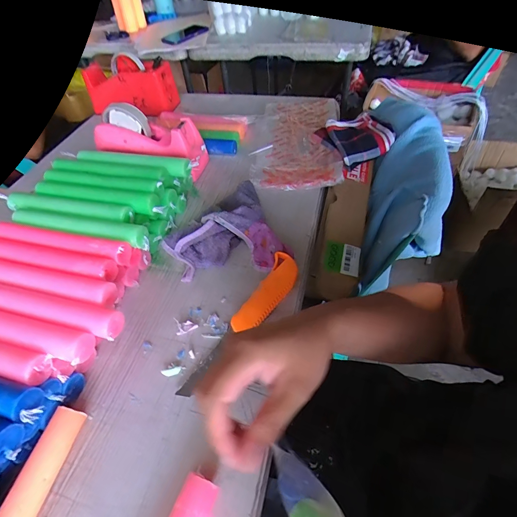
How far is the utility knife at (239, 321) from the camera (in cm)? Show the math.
Edge pixels: (289, 254), (187, 397)
Physical size across the view ≈ 20.6 cm
Size in the image = sqrt((289 - 187)^2 + (397 - 254)^2) = 176 px
Focal length ≈ 310 px
Depth = focal length * physical size / size in the image = 310 * 20.6 / 176 = 36.3 cm
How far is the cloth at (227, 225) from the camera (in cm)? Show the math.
Edge pixels: (162, 248), (257, 193)
Physical size across the view ≈ 15.5 cm
Size in the image = sqrt((257 - 162)^2 + (248 - 193)^2) = 110 px
Depth = focal length * physical size / size in the image = 310 * 15.5 / 110 = 43.7 cm
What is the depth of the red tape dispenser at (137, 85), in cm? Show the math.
Edge pixels: (85, 84), (177, 87)
Physical size across the view ≈ 21.5 cm
Size in the image = sqrt((177 - 85)^2 + (87 - 84)^2) = 92 px
Depth = focal length * physical size / size in the image = 310 * 21.5 / 92 = 72.4 cm
